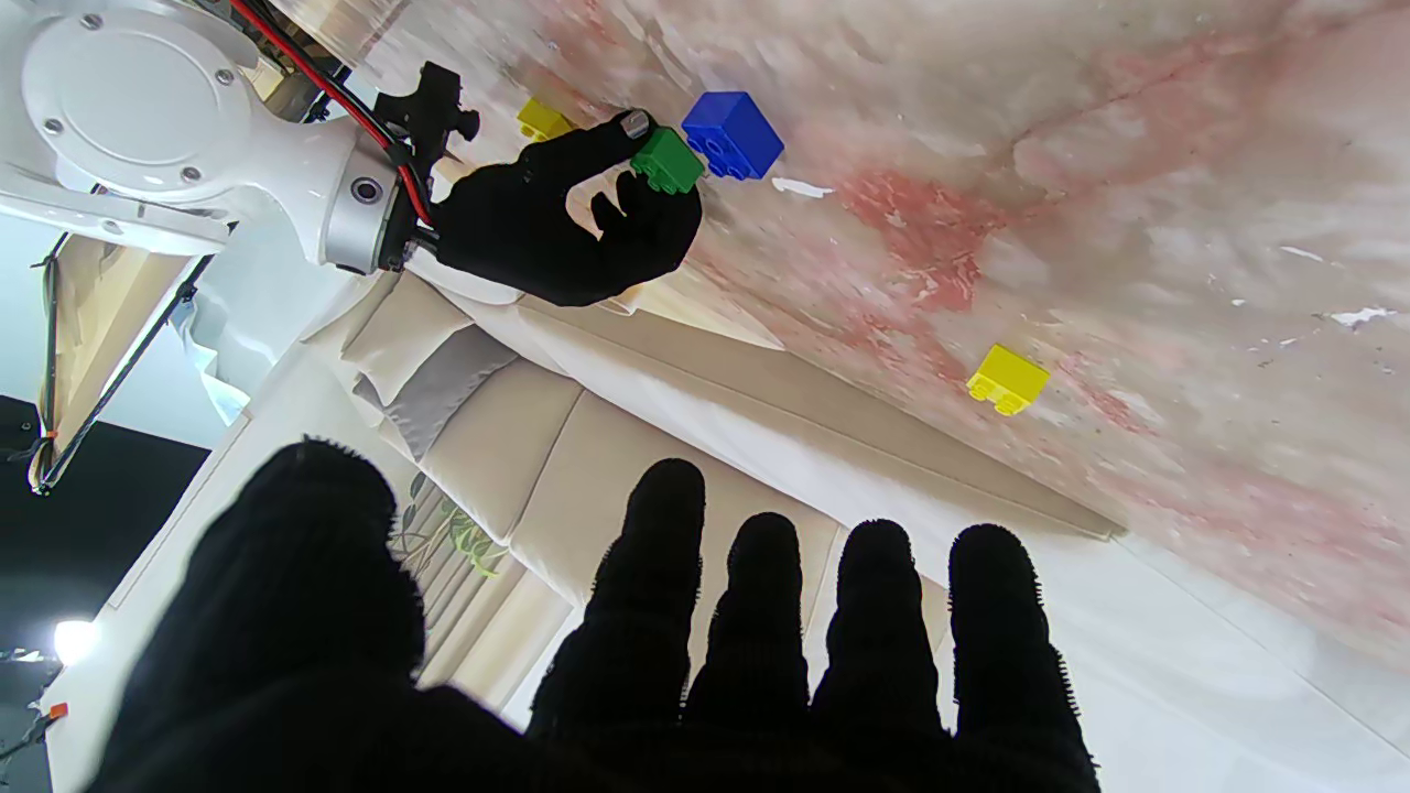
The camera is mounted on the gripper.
Where is the green brick near [668, 163] relative to the yellow brick near [1010, 381] in the image, left or right?
Left.
which direction does the blue brick near [727, 128] need to be dragged to reach the yellow brick near [1010, 381], right or left?
Right.
In the image, to move the green brick near [668, 163] to the yellow brick near [1010, 381], is the direction down or up?
Down.
Is the width of the blue brick near [727, 128] greater than 1.4 cm? (yes/no)
Yes.
Direction in the image for moving the yellow brick near [1010, 381] to the blue brick near [727, 128]? Answer up or down.
Up.
